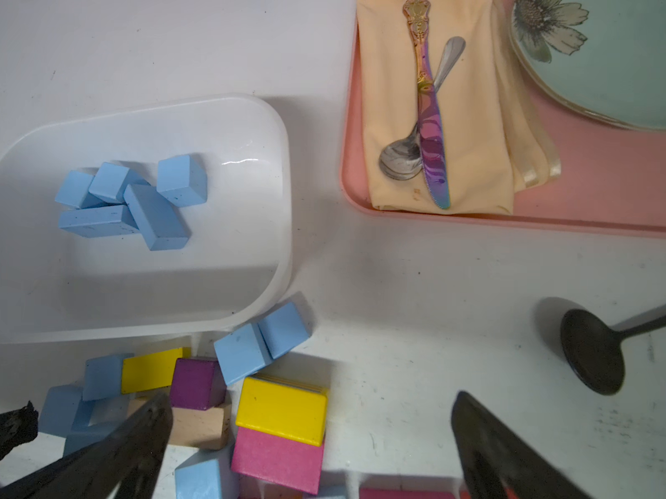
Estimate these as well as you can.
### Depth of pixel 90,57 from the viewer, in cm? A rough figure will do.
Close to 32 cm.

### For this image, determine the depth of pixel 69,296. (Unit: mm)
236 mm from the camera.

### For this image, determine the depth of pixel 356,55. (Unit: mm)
Pixel 356,55 sits about 290 mm away.

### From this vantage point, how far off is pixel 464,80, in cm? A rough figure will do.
Pixel 464,80 sits about 27 cm away.

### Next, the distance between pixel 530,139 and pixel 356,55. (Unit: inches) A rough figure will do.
About 7 in.

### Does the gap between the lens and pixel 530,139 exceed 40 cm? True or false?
False

